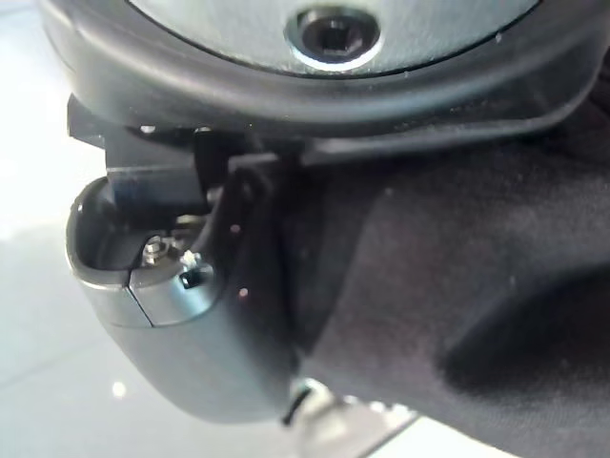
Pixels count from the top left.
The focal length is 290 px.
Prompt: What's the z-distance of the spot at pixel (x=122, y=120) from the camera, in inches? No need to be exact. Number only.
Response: 2

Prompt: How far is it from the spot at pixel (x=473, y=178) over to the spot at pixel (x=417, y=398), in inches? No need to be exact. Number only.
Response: 2

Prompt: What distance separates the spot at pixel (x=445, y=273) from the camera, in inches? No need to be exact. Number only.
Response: 3

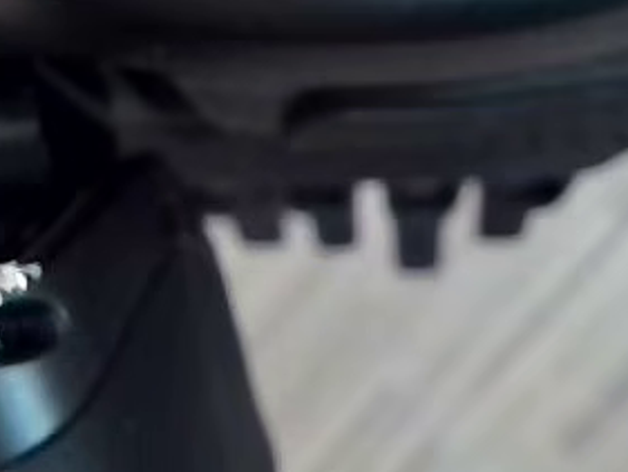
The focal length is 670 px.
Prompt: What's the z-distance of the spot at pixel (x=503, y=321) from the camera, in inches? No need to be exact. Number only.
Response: 29

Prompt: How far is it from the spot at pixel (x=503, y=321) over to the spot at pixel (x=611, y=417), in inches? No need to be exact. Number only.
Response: 6

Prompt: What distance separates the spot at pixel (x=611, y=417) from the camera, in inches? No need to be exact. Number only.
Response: 25

